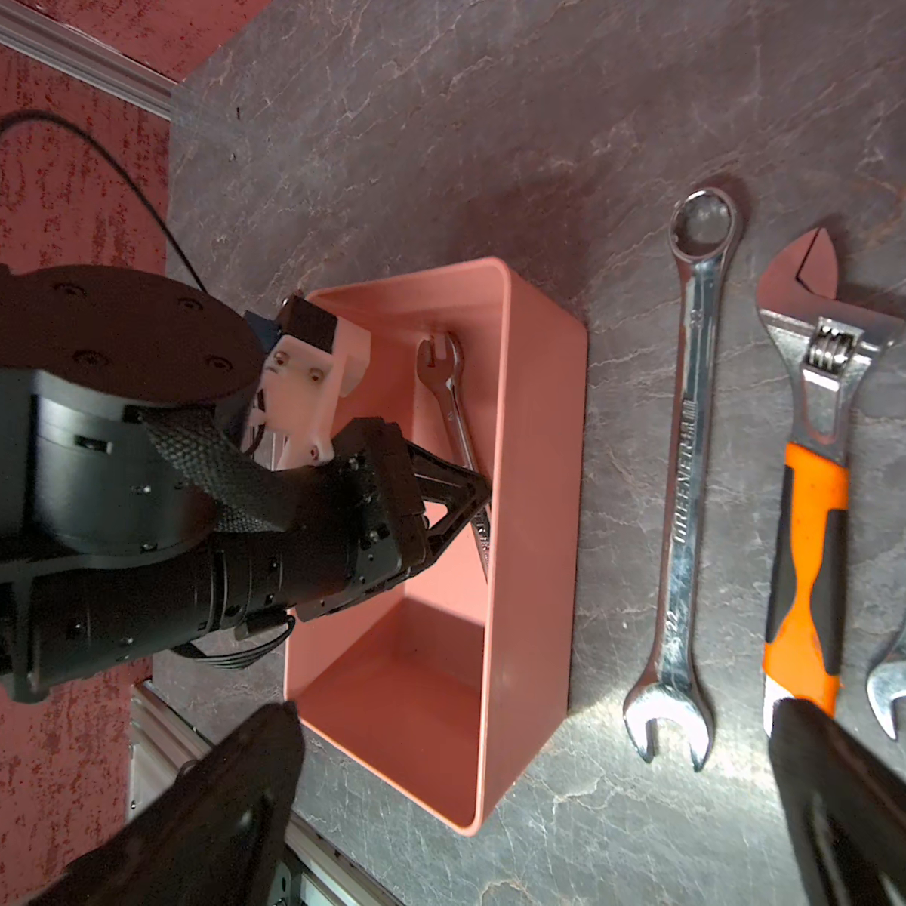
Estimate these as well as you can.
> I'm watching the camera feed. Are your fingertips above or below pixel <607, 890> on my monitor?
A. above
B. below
A. above
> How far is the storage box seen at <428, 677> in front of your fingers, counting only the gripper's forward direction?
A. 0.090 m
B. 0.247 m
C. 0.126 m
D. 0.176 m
D. 0.176 m
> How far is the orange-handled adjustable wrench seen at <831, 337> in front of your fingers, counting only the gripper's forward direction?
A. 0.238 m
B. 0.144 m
B. 0.144 m
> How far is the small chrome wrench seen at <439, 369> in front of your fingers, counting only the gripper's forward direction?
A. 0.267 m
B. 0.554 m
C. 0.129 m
A. 0.267 m
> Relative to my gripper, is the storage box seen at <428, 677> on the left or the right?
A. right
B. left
B. left
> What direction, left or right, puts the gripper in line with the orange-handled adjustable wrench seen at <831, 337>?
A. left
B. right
B. right
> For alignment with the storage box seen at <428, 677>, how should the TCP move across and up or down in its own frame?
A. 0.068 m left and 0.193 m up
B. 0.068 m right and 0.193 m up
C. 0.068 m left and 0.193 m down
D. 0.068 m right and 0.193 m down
C. 0.068 m left and 0.193 m down
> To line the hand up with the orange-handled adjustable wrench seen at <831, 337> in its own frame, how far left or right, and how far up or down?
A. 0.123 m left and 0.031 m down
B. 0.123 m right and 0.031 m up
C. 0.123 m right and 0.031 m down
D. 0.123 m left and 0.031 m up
B. 0.123 m right and 0.031 m up
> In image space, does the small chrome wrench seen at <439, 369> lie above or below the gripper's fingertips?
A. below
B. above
B. above
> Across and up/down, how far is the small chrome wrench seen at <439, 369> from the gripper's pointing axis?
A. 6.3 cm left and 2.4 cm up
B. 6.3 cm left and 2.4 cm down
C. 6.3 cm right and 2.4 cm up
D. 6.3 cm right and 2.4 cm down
B. 6.3 cm left and 2.4 cm down
